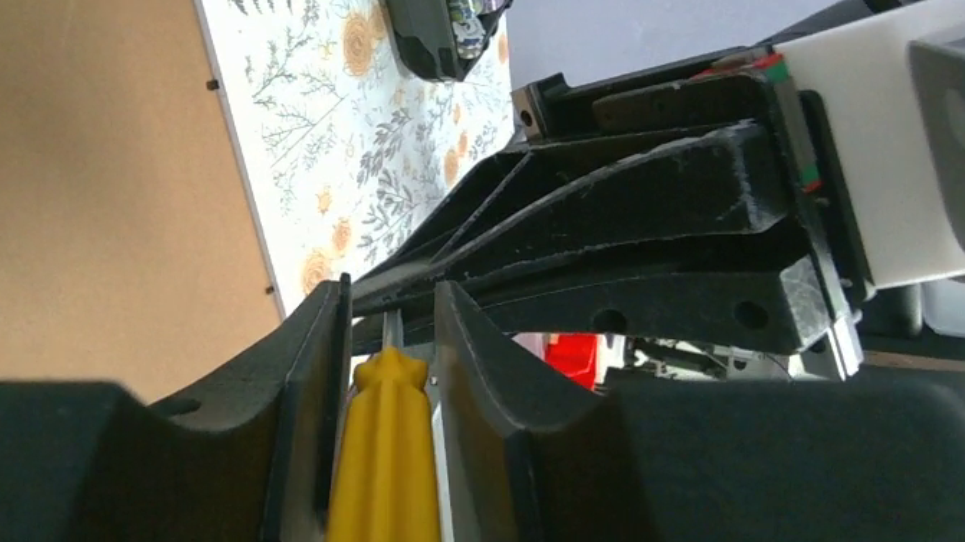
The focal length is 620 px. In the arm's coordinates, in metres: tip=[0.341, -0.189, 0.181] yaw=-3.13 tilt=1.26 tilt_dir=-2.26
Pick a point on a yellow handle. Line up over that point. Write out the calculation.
Yellow handle: pixel (383, 489)
Where the gripper would land: (16, 249)
Offset right in the image ≈ -0.050 m (measured in the arm's xy plane; from this camera angle, the point appears right of the landing spot)
Offset up in the image ≈ -0.021 m
Image right, in the arm's axes = (cos(yaw), sin(yaw)) = (cos(-3.13), sin(-3.13)) = (-1.000, -0.012)
Image up, in the arm's axes = (-sin(yaw), cos(yaw)) = (0.012, -1.000)
Move = offset right * image right + offset up * image up = -0.050 * (-1.000, -0.012) + (-0.021) * (0.012, -1.000) = (0.050, 0.022) m
Target = tip + move = (0.341, -0.189) + (0.050, 0.022) = (0.391, -0.167) m
Distance to move = sqrt(0.050^2 + 0.022^2) = 0.055 m
Lined up already (within 0.02 m)? 0.055 >= 0.02, so no
